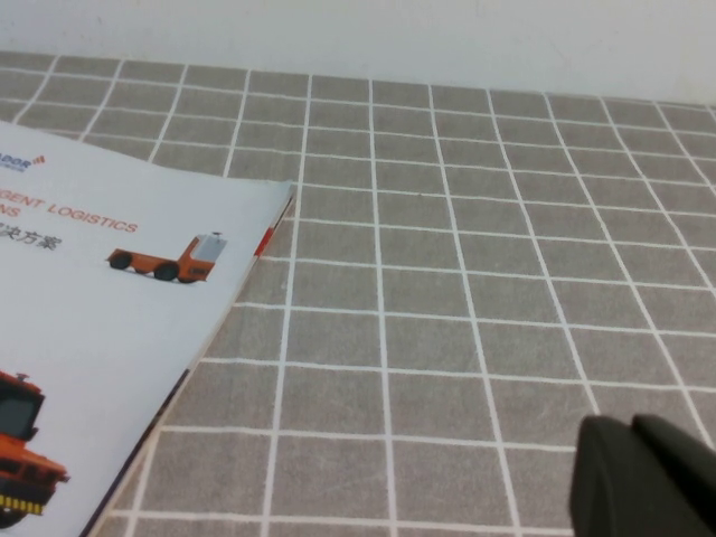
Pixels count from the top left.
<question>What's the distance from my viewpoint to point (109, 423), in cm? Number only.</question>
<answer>27.8</answer>
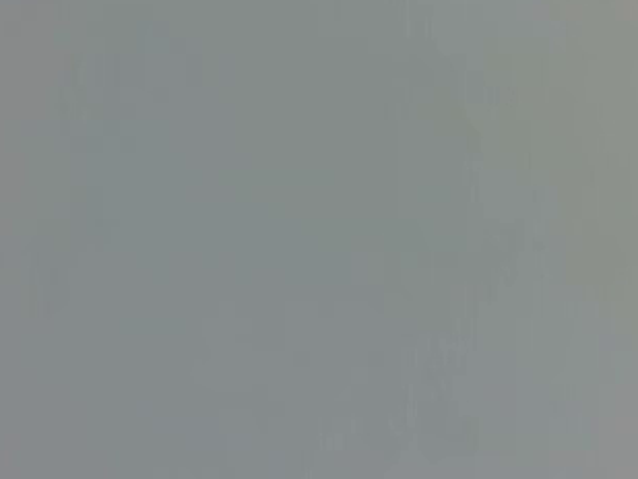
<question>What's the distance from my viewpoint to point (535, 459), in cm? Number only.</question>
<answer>40.7</answer>
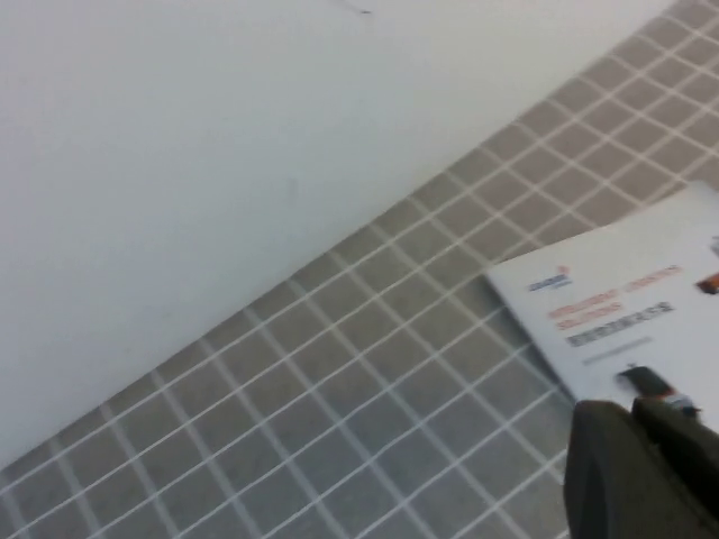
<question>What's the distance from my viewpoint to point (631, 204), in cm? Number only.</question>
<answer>63.6</answer>
